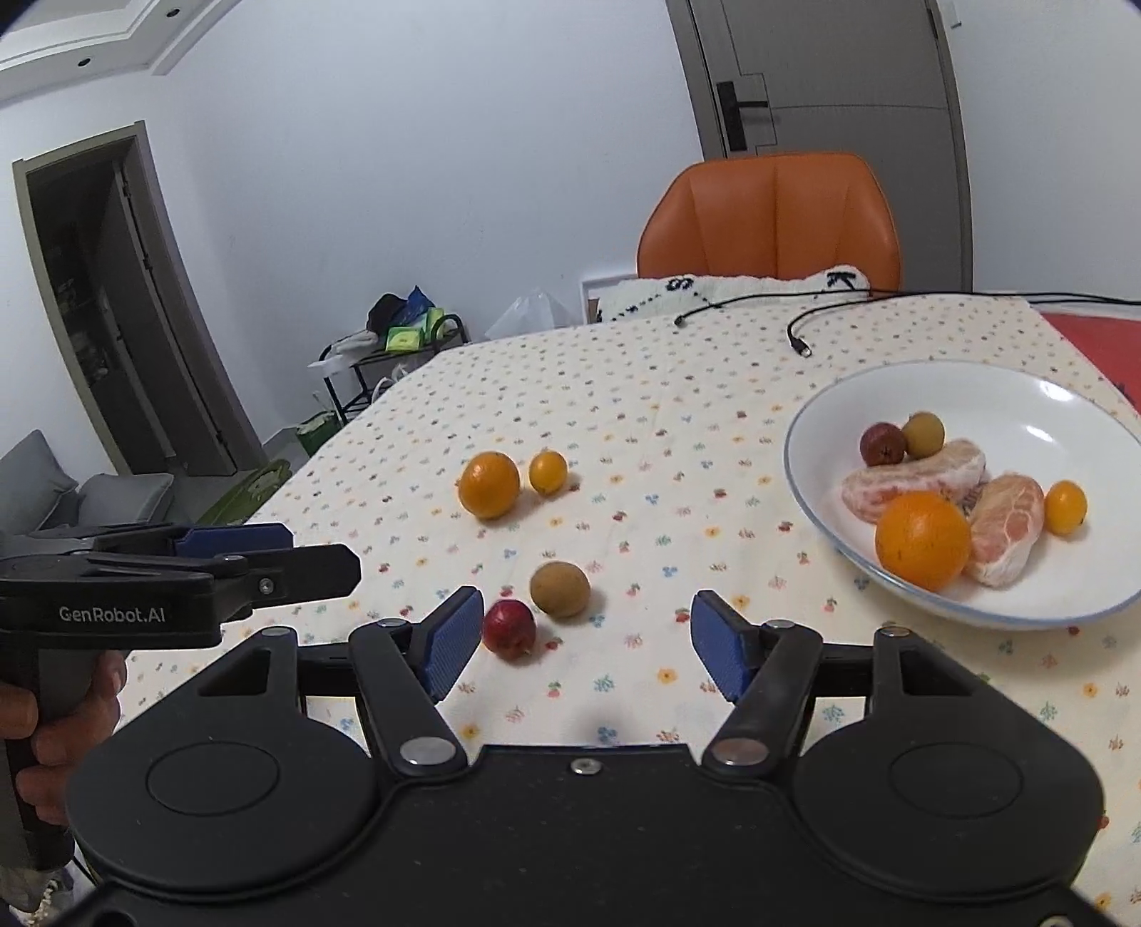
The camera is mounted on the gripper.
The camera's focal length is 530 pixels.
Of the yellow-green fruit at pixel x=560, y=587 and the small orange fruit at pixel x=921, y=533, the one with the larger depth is the yellow-green fruit.
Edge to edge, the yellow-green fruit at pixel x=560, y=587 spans 26 mm.
